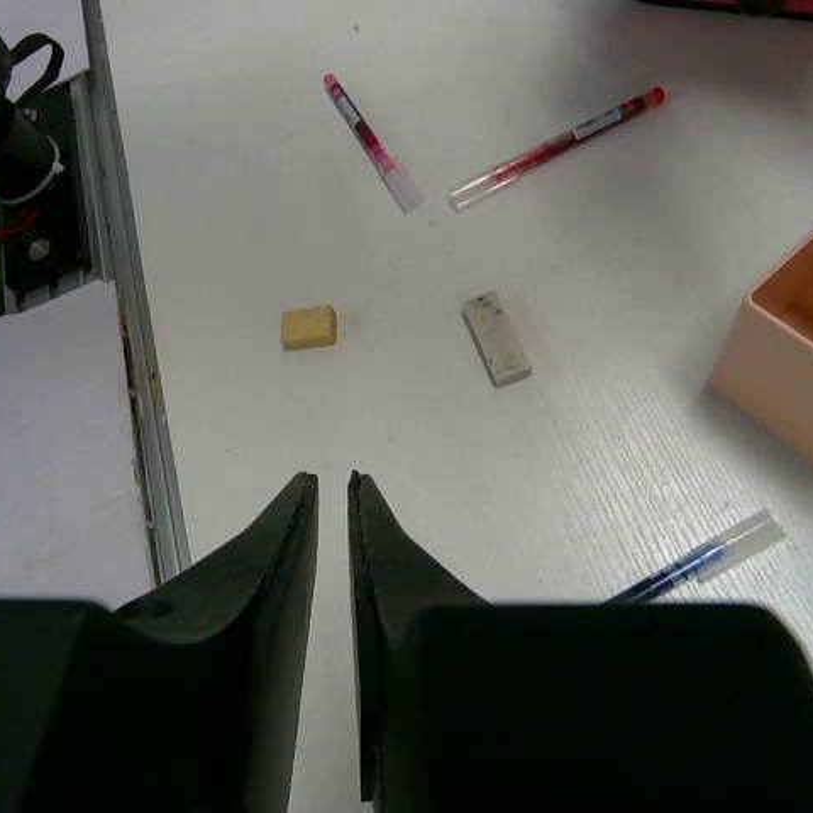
Input: If a gripper meant to grasp the leftmost of the blue pen located at column 751, row 537 or the red pen located at column 502, row 176 in the image slipped onto the other one, which did it end up grasping?
Output: the blue pen
Input: To close the gap between the blue pen located at column 751, row 537 and the grey eraser by moving only the grey eraser, which way should the arm slide it in the image, left or right?
Output: right
